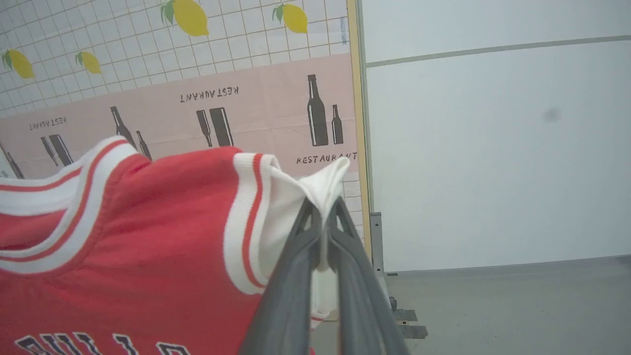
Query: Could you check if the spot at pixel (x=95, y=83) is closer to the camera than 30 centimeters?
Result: No
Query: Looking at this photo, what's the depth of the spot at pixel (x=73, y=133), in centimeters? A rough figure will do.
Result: About 76 centimeters.
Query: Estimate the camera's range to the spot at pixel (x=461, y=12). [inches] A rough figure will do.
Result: I'd say 27 inches.
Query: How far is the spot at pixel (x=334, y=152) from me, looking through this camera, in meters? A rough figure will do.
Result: I'd estimate 0.69 meters.
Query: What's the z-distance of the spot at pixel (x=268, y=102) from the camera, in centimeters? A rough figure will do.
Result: About 67 centimeters from the camera.
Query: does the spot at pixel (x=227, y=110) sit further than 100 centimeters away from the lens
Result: No
